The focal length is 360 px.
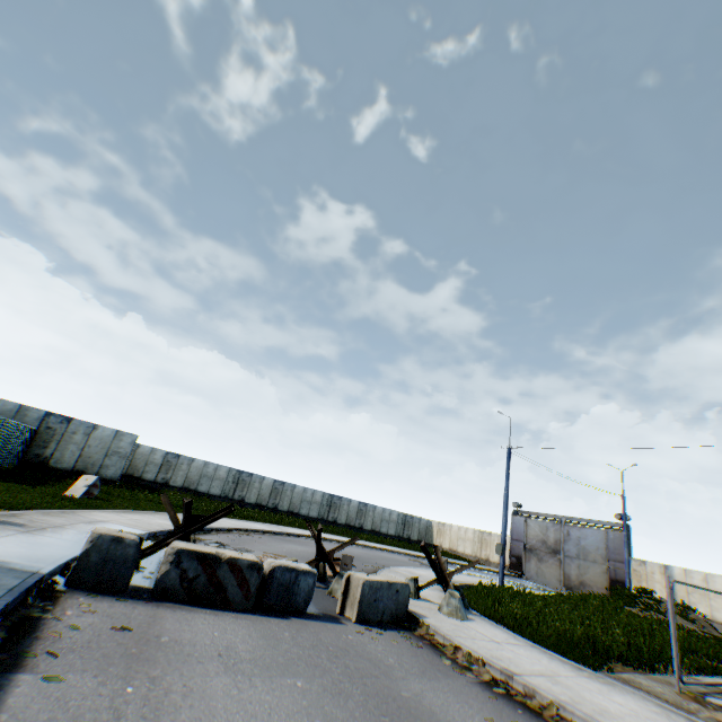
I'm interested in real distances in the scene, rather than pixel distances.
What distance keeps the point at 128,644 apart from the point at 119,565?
7.13 feet

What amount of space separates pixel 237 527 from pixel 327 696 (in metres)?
15.8

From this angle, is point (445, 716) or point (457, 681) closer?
point (445, 716)

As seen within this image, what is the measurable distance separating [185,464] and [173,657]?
112 feet

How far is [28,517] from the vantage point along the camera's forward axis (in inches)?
370

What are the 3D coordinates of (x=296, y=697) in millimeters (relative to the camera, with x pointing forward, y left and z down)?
(4305, 773, 4015)

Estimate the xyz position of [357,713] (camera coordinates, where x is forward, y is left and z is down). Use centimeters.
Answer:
(428, 5, 418)

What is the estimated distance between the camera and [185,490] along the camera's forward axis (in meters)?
34.3

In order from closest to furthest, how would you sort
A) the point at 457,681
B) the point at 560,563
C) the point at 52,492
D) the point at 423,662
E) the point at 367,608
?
the point at 457,681
the point at 423,662
the point at 367,608
the point at 52,492
the point at 560,563

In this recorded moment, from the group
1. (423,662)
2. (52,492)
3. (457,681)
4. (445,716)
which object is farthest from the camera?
(52,492)

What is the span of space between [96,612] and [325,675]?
3.48 metres

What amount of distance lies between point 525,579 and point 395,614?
34.3 metres

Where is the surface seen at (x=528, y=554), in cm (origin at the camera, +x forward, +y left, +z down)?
(3619, -1679, 1939)

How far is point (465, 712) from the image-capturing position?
4.96 metres

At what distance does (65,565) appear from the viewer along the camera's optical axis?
6.59m

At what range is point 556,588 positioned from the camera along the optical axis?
33.4 metres

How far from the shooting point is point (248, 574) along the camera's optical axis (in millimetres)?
7102

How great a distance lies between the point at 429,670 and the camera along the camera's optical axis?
6.14 meters

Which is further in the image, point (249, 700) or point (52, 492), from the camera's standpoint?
point (52, 492)

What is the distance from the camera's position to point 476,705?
5.25 m

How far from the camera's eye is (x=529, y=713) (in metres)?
5.42

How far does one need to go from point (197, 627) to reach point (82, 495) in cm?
1355

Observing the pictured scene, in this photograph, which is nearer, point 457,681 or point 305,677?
point 305,677
